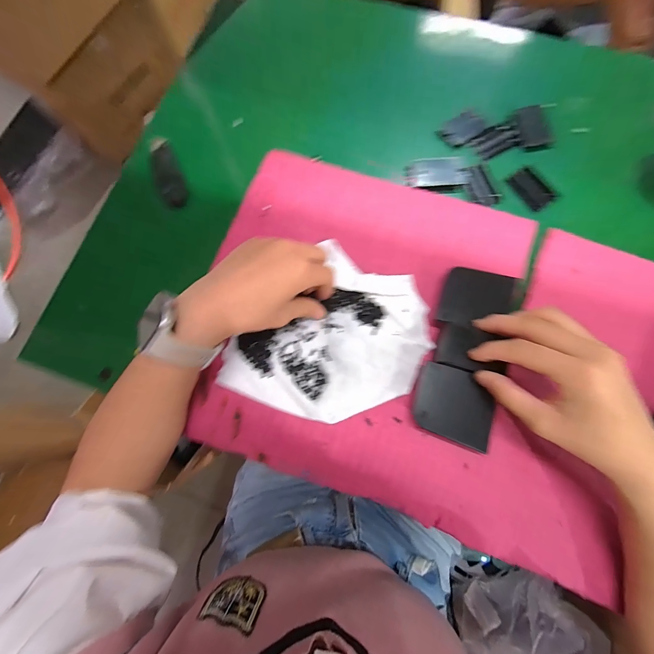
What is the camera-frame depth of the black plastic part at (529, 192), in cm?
34.3
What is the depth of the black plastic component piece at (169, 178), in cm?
36.0
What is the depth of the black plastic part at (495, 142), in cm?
35.8
